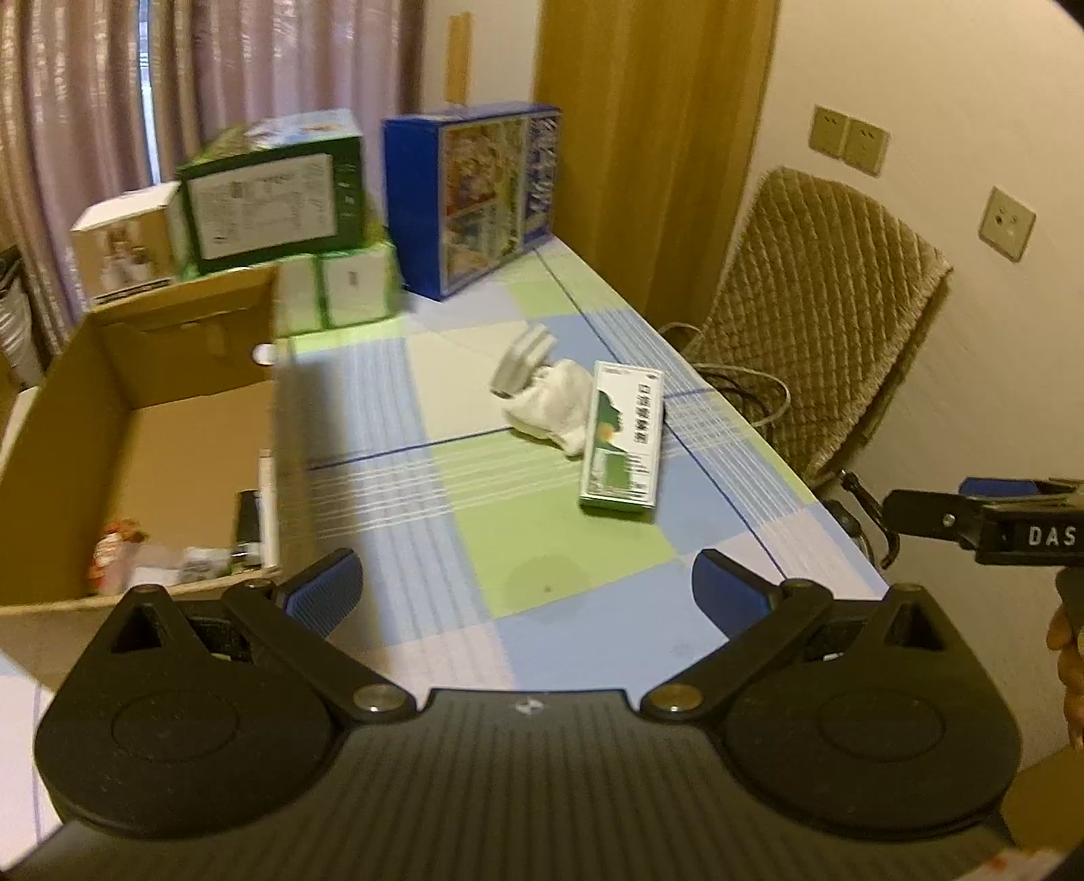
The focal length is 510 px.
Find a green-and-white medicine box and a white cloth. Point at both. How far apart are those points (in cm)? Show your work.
Green-and-white medicine box: at (618, 475), depth ~ 37.5 cm
White cloth: at (551, 408), depth ~ 42.3 cm
Difference in the image plane ~ 7.1 cm
Depth difference = 42.3 - 37.5 = 4.8 cm
Straight-line distance = sqrt(difference in the image plane**2 + depth difference**2) = sqrt(7.1**2 + 4.8**2) = 8.6 cm
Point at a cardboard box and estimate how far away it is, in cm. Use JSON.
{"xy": [276, 188], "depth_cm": 42.6}
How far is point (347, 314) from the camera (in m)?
0.549
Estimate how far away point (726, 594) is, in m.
0.111
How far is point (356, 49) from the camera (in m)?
1.094
